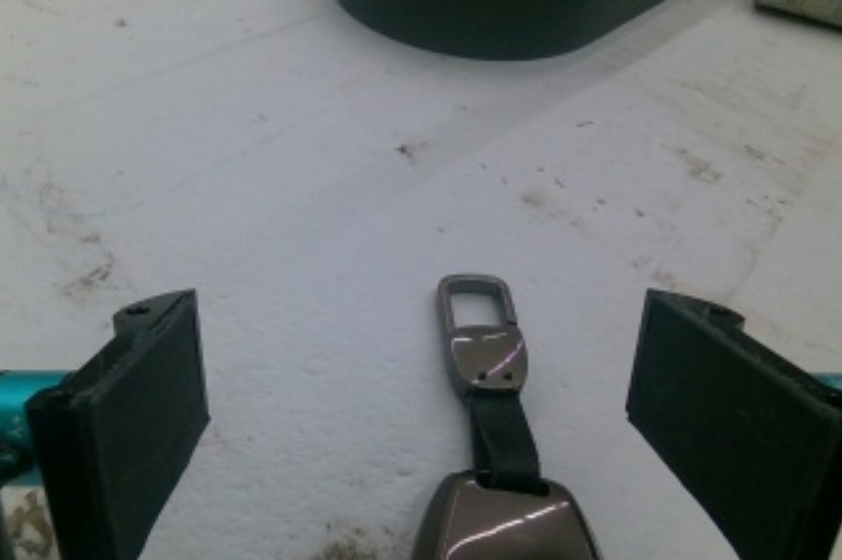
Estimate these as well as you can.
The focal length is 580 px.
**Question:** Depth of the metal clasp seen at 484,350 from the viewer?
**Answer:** It's about 0.158 metres away.

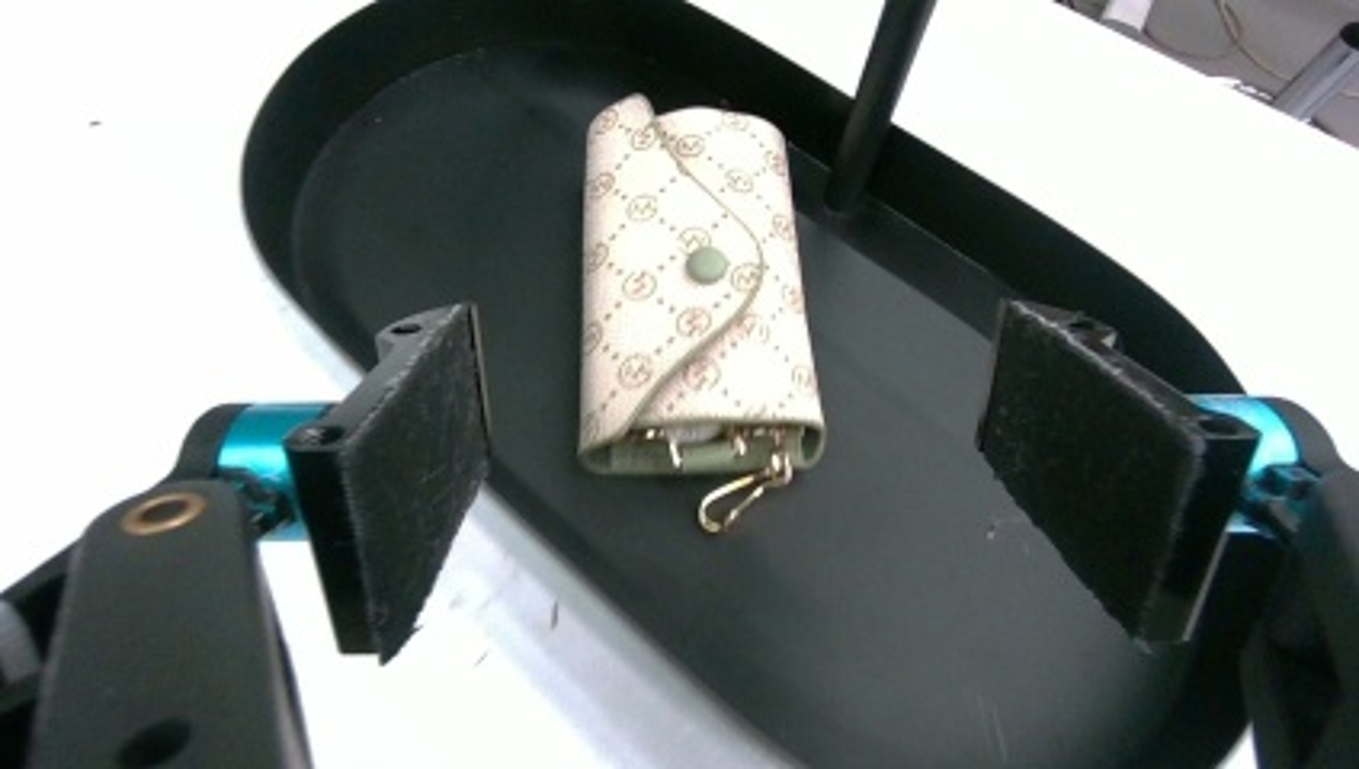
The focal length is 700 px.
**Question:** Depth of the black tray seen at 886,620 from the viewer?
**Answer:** It's about 0.172 metres away.

